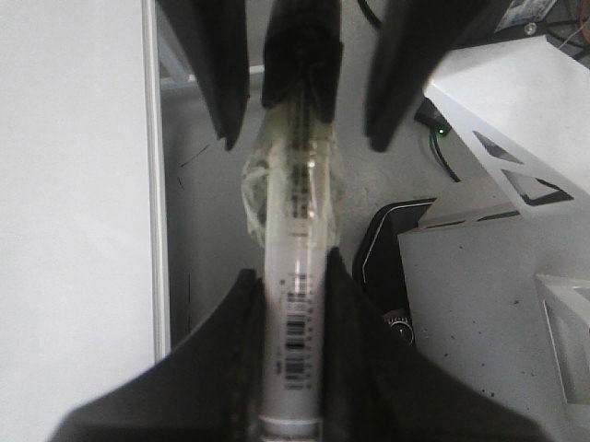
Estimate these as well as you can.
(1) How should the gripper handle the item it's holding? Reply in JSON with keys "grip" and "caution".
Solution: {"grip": "light, steady squeeze", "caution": "don't tear the clear wrap or scuff the label"}
(2) Any idea how far the spot located at (297, 275) is from the point at (189, 149)? Round it.
Solution: 112 centimetres
(3) Can you tell me which is farther away, the point at (514, 298) or the point at (189, 149)?
Solution: the point at (189, 149)
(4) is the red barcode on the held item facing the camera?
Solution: It faces the camera, but it's black, not red
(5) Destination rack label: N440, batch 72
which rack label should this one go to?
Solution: It should go to the rack labelled N440.
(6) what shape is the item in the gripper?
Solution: Long, thin cylinder
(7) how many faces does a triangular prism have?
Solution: Five faces
(8) Where along the depth axis is the spot located at (297, 275), counting from the camera? Round it.
Solution: 11 centimetres
